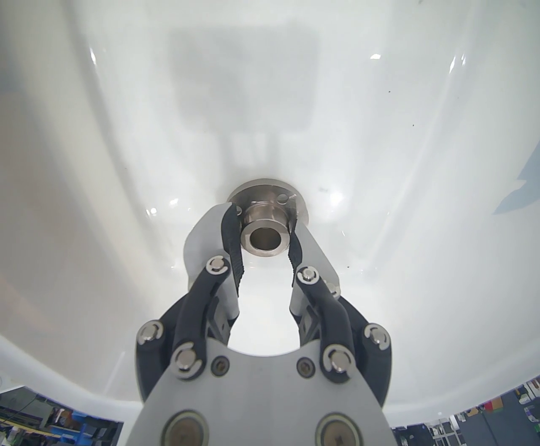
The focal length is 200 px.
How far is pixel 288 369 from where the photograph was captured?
0.058m

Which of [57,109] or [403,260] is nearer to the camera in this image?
[57,109]

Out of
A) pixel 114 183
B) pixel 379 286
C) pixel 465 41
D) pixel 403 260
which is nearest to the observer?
pixel 465 41

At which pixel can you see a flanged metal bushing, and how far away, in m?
(271,191), 0.122 m

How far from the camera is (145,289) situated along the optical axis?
0.596 ft

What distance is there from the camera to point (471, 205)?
0.419 feet

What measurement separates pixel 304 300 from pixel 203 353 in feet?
0.142

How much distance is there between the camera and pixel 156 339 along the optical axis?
2.71 inches

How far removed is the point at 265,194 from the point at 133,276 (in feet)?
0.449

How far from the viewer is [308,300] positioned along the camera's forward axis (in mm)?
81

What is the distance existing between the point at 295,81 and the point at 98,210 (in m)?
0.143

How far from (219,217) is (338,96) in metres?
0.086

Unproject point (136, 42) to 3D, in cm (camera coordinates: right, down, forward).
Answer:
(-5.6, -8.1, 8.2)

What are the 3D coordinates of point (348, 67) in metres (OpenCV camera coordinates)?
(0.039, -0.073, 0.089)

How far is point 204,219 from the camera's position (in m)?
0.112

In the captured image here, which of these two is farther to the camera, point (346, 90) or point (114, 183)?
point (114, 183)

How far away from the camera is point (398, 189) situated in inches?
4.96

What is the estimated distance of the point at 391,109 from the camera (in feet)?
0.325
